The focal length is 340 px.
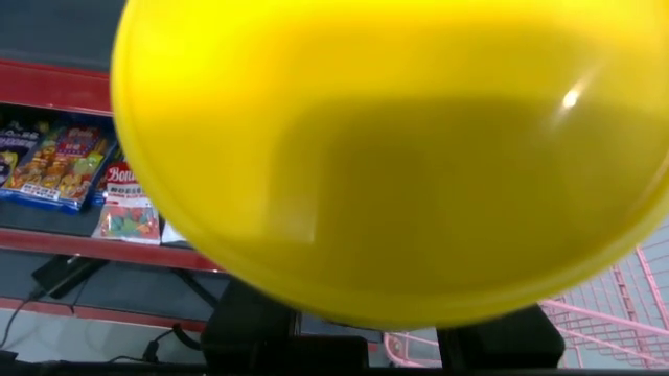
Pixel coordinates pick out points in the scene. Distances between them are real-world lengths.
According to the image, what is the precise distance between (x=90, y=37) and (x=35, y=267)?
0.964 metres

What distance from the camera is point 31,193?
26.21 inches

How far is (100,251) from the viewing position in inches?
26.46

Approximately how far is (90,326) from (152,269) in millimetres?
239

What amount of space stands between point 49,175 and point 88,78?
1.672ft

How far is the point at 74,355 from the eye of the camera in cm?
100.0

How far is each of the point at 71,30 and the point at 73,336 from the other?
1.009 meters

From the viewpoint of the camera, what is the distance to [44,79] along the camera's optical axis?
31.5cm

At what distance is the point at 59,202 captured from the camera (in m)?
0.663

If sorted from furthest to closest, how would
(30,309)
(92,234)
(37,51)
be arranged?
(30,309), (92,234), (37,51)

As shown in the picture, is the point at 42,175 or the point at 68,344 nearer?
the point at 42,175

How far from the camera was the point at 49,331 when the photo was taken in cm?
100.3

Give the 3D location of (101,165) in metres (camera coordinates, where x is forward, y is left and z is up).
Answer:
(0.713, 0.474, 0.054)

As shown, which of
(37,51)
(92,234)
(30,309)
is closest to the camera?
(37,51)

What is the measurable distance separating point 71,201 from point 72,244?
85 millimetres

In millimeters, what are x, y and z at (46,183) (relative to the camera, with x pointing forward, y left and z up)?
(677, 559, 16)

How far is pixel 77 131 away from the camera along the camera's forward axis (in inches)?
29.30

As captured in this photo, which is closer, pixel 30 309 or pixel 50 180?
pixel 50 180

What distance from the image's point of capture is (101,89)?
31.7 centimetres

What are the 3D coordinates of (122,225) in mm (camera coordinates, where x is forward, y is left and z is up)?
(663, 400, -66)

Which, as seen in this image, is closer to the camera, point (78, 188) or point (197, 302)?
point (78, 188)

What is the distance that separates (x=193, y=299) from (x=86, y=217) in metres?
0.427

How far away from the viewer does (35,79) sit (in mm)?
315
